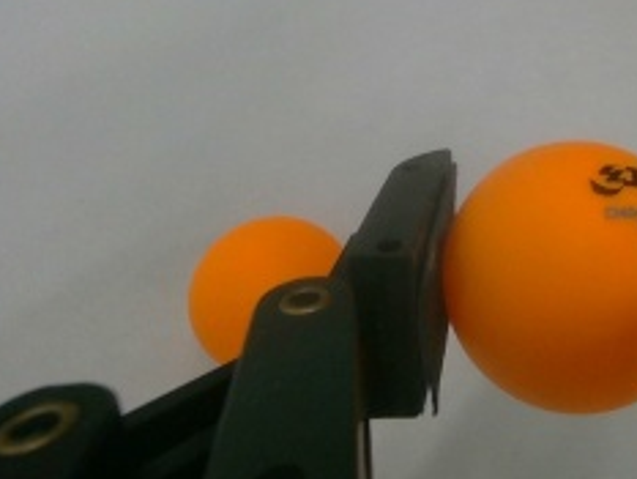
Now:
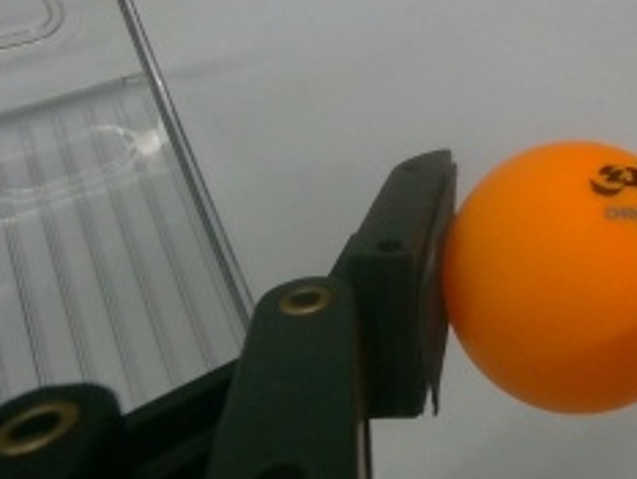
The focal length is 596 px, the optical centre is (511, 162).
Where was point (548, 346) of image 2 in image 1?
moved
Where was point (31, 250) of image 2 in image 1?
out of view
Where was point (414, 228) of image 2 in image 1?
on the gripper
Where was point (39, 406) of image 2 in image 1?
on the gripper
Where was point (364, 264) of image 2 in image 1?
on the gripper
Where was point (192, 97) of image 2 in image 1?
out of view
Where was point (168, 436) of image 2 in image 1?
on the gripper
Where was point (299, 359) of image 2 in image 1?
on the gripper
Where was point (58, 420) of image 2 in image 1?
on the gripper
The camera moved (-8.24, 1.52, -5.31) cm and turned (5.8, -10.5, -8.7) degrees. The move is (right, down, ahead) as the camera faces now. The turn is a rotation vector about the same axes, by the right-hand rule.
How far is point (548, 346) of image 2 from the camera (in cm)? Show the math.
In image 1: it moved, so can't triangulate
Depth by eye ≈ 7.4 cm
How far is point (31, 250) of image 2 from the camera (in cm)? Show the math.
In image 1: out of view, so can't triangulate
Depth by eye ≈ 19.1 cm
